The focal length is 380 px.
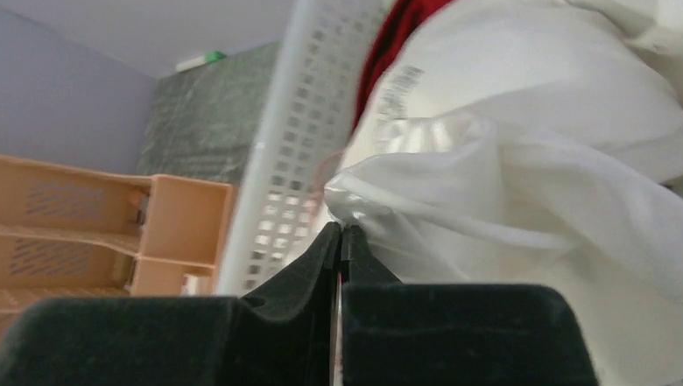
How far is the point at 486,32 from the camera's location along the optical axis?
178 millimetres

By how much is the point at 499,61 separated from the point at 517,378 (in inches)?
6.54

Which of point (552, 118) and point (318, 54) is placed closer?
point (552, 118)

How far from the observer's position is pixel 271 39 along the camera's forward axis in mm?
468

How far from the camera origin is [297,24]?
255mm

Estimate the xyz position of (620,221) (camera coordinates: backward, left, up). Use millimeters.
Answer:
(-122, -94, -10)

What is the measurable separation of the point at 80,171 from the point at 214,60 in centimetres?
22.6

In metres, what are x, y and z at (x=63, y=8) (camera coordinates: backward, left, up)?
(-0.508, 0.366, 0.244)

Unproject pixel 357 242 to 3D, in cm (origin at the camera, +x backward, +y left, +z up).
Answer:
(-12.0, -0.5, -1.5)

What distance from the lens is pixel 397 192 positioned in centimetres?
12.7

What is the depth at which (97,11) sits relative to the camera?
1.635 ft

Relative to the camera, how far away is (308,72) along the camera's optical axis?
0.259 metres

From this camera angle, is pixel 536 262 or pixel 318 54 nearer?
pixel 536 262

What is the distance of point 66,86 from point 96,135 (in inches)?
3.28

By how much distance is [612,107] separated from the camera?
0.478 ft

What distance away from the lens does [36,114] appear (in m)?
0.581

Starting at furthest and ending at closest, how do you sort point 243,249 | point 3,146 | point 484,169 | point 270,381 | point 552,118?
point 3,146
point 243,249
point 552,118
point 484,169
point 270,381

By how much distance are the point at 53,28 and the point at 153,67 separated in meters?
0.138

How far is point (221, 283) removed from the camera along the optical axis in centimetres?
25.7

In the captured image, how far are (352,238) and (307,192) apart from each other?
0.152 meters

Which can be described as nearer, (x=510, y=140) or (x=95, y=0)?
(x=510, y=140)

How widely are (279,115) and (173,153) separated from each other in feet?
1.262

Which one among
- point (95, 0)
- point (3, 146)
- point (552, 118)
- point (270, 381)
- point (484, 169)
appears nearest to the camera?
point (270, 381)
